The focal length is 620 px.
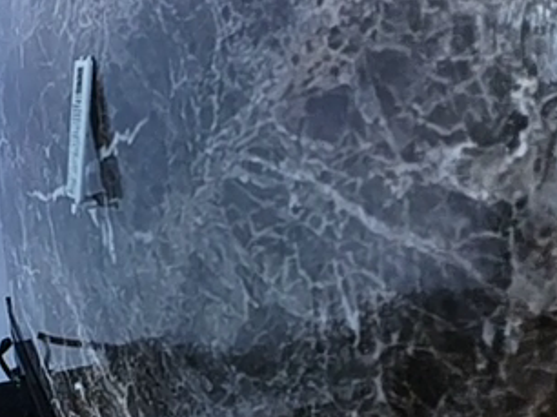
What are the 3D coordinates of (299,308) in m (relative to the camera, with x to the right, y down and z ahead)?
(0.004, 0.019, 0.116)

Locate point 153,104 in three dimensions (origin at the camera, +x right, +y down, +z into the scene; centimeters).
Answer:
(-3.4, -2.9, 17.0)

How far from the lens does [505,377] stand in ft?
0.24

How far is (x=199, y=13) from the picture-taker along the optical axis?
13.8cm

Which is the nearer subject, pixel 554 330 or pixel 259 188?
pixel 554 330

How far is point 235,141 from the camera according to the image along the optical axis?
131 mm

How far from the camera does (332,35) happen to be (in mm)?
97

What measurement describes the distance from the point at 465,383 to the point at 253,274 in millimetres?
60

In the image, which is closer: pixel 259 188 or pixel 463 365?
pixel 463 365

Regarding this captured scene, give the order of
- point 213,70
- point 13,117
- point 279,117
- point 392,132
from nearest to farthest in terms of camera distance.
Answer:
point 392,132 < point 279,117 < point 213,70 < point 13,117

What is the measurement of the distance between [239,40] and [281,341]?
61 millimetres

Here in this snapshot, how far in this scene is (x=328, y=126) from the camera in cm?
10.2

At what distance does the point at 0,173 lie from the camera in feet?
1.94

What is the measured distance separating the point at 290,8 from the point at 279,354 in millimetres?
67

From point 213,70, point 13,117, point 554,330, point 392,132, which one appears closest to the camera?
point 554,330

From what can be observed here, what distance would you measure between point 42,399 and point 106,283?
0.999 ft

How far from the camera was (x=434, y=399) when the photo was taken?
0.09 metres

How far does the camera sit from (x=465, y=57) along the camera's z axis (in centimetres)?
7.4

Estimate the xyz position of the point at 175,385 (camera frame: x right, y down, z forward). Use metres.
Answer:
(-0.031, 0.054, 0.185)

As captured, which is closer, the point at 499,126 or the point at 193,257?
the point at 499,126

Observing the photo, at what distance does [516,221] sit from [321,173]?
1.61 inches

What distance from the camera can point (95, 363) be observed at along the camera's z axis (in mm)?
287

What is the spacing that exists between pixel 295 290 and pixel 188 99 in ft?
0.19
